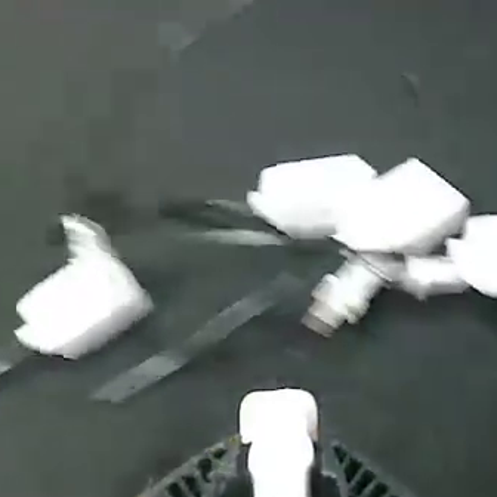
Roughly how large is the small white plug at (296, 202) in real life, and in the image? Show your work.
Actual size ≈ 4.0 cm
Opposite edges: (278, 227), (330, 157)
Size in pixels = sqrt((330 - 278)^2 + (227 - 157)^2) = 87 px
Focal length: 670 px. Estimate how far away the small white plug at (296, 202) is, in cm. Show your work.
Depth = focal length * actual size / size in pixels = 670 * 4.0 / 87 = 30.8 cm
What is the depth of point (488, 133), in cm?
32.9
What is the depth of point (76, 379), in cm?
33.1
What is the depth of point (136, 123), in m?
0.384
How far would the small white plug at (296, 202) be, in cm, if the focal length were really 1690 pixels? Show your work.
Depth = focal length * actual size / size in pixels = 1690 * 4.0 / 87 = 77.7 cm
